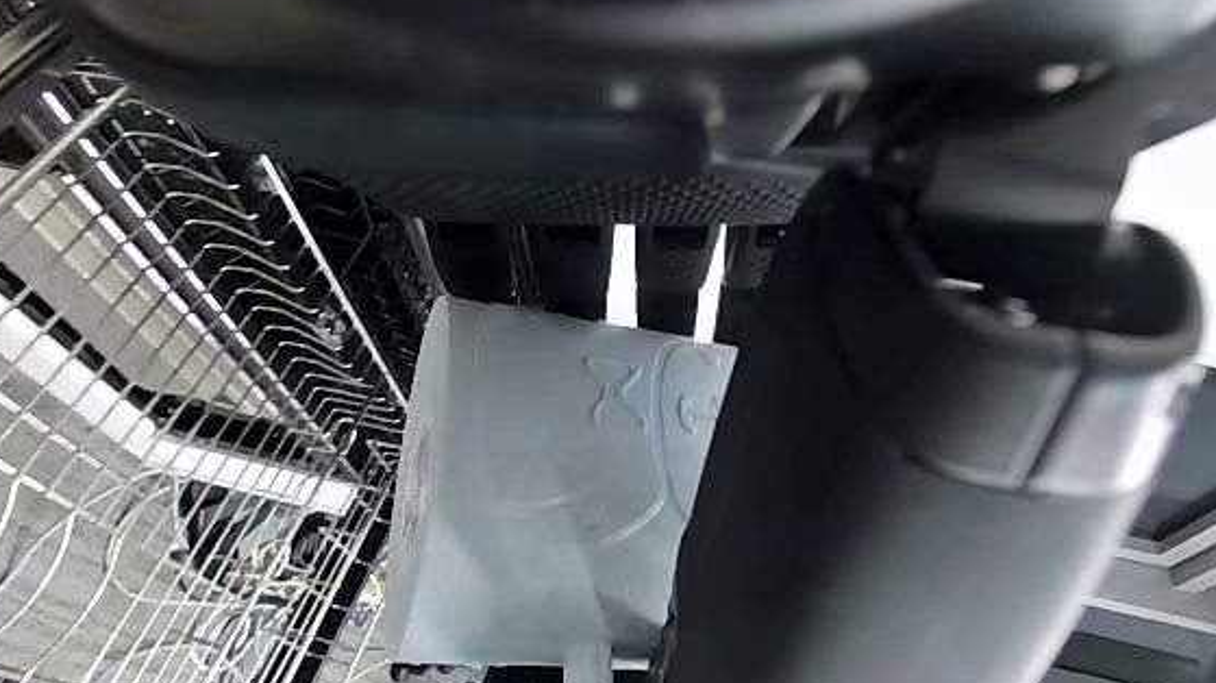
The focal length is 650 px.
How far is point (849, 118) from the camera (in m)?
0.05
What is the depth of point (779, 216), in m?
0.08
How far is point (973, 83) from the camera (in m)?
0.05
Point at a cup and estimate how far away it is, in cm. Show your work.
Position in the image: (529, 492)
Edges: (520, 664), (583, 321)
Apparent span = √((583 - 520)² + (664 - 321)²) = 349 px
Actual span ≈ 6.1 cm
Depth = focal length × actual span / apparent span = 650 × 6.1 / 349 = 11.4 cm
